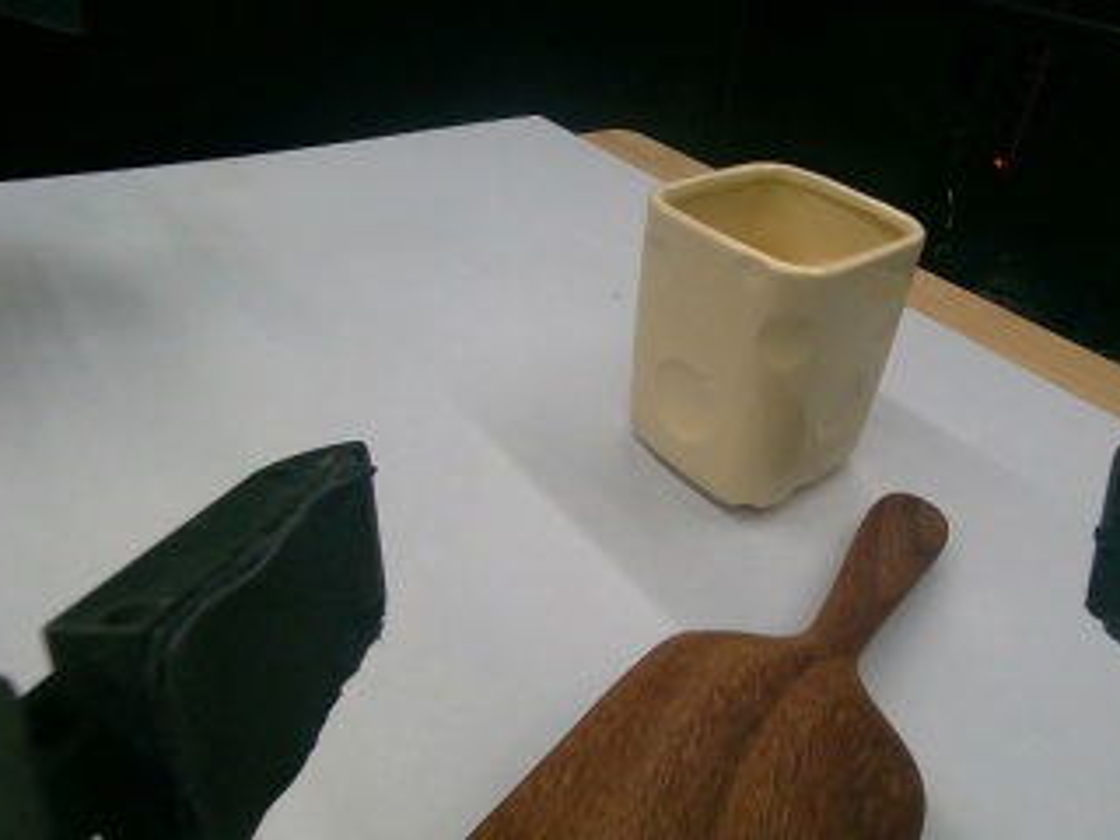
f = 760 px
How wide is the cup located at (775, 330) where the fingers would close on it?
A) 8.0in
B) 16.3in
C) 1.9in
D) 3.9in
D
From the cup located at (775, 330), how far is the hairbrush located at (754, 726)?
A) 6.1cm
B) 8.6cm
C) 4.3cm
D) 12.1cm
D
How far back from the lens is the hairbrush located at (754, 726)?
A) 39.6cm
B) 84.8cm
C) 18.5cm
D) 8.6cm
C
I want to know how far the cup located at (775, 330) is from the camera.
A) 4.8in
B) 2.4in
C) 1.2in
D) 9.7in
D
